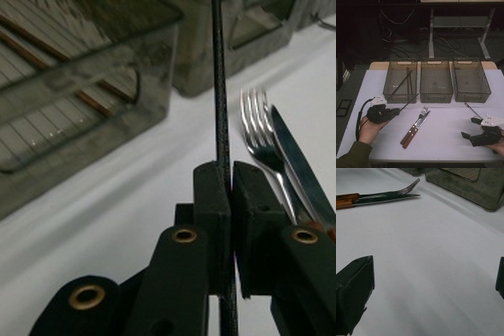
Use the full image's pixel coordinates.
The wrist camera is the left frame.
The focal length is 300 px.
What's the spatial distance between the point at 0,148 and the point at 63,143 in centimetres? 5.7
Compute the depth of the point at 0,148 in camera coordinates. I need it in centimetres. 19.7
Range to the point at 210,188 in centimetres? 8.6
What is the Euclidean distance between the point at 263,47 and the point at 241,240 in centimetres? 23.4
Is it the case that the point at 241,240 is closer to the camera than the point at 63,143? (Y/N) Y
